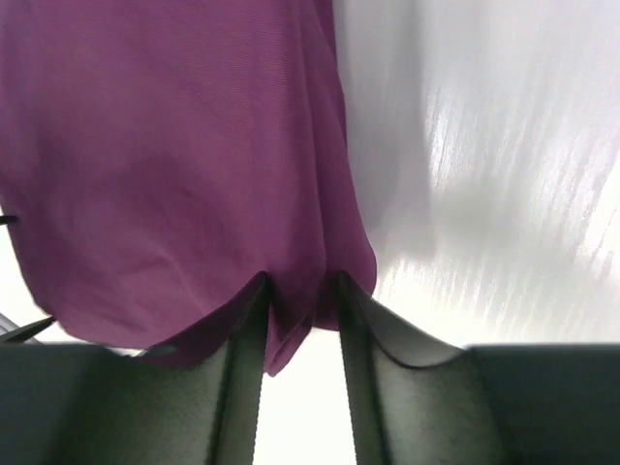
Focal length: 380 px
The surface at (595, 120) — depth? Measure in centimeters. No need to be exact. 13 centimeters from the camera.
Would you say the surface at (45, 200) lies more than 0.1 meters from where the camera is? yes
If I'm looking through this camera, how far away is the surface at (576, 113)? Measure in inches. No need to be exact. Estimated at 5 inches.
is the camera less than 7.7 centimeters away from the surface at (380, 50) no
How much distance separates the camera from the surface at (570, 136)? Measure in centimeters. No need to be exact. 14 centimeters from the camera.
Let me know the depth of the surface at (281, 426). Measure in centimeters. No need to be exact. The surface at (281, 426) sits about 26 centimeters away.
